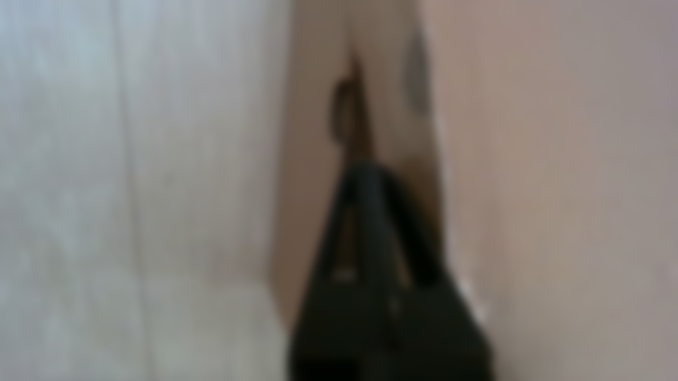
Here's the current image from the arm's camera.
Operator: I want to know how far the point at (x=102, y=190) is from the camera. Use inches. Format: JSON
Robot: {"result_in": 10.6}
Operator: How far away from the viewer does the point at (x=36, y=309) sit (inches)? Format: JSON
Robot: {"result_in": 10.5}
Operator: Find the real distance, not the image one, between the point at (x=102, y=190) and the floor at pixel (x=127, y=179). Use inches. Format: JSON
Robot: {"result_in": 0.7}
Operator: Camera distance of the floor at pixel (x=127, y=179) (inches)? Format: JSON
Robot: {"result_in": 10.8}
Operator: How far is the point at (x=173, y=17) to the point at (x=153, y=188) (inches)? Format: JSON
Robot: {"result_in": 4.9}
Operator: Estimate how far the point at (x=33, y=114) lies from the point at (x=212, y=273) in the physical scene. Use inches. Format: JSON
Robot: {"result_in": 6.7}
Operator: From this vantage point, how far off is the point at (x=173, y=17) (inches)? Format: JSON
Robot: {"result_in": 10.3}
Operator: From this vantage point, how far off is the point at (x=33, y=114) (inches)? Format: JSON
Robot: {"result_in": 9.5}
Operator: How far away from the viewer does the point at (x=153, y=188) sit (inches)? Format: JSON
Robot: {"result_in": 11.1}
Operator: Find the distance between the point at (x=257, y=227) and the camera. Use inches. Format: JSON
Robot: {"result_in": 12.8}
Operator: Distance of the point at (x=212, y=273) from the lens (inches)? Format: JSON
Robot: {"result_in": 12.5}
